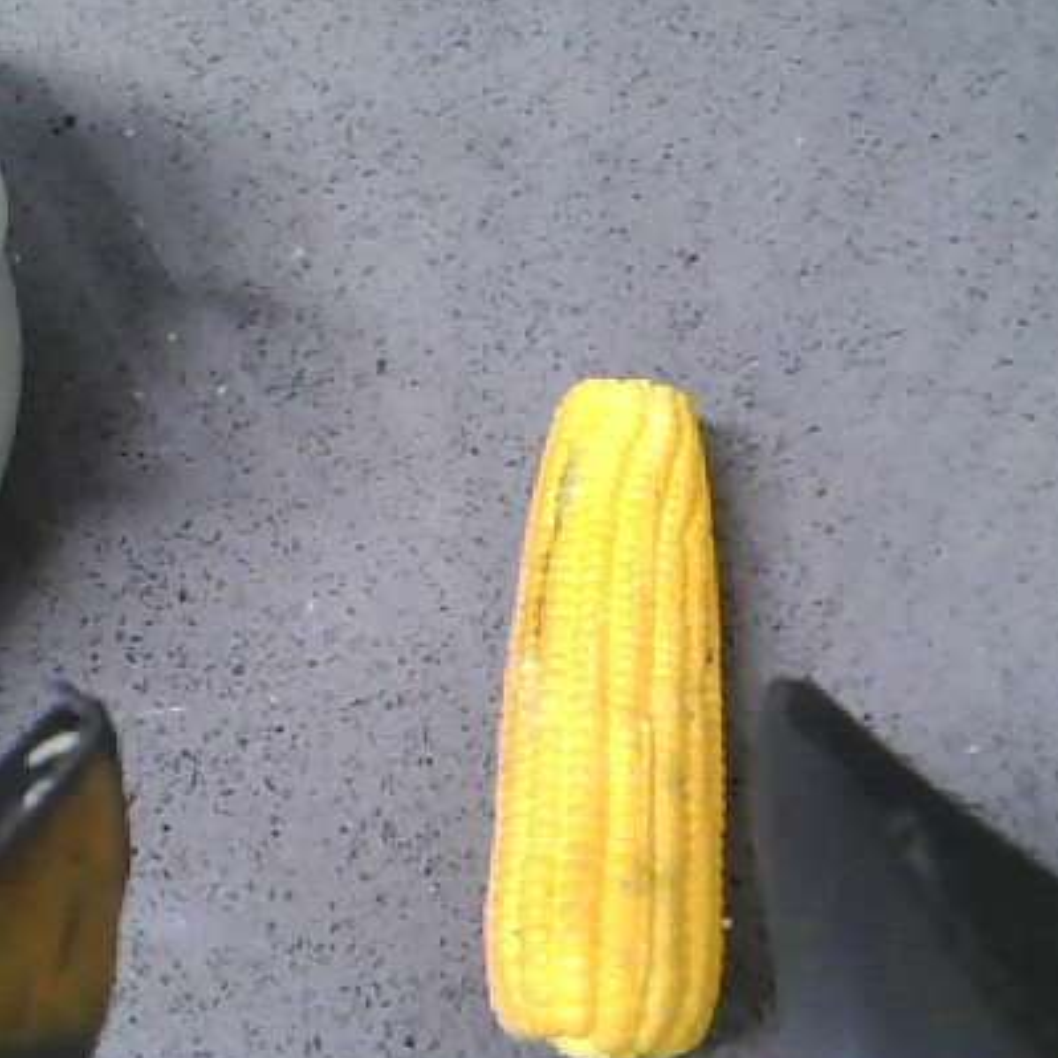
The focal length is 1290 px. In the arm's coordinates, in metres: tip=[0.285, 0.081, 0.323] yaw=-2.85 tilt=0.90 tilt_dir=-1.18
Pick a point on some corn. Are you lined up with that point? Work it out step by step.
Corn: pixel (605, 908)
Going straight down, the gripper lands at: (540, 1008)
Gap right in the image: about 0.015 m
Gap up in the image: about 0.018 m
Image right, in the arm's axes = (cos(yaw), sin(yaw)) = (cos(-2.85), sin(-2.85)) = (-0.958, -0.287)
Image up, in the arm's axes = (-sin(yaw), cos(yaw)) = (0.287, -0.958)
Move = gap right * image right + gap up * image up = 0.015 * (-0.958, -0.287) + 0.018 * (0.287, -0.958) = (-0.009, -0.022) m
Target = tip + move = (0.285, 0.081) + (-0.009, -0.022) = (0.276, 0.059) m
Length of the move = sqrt((-0.009)^2 + (-0.022)^2) = 0.024 m
Lined up (within 0.02 m)? 0.024 >= 0.02, so no
